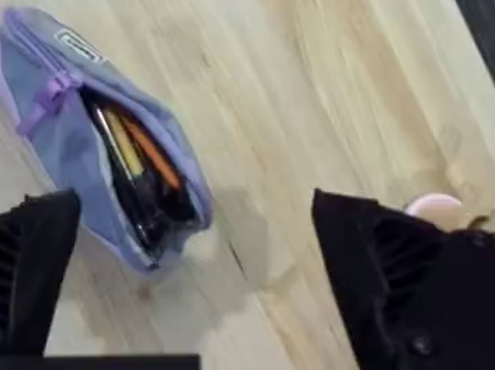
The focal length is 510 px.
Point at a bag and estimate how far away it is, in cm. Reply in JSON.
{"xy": [79, 110], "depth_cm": 32.3}
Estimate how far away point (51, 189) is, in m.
0.420
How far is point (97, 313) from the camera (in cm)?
42.3
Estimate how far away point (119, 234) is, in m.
0.351
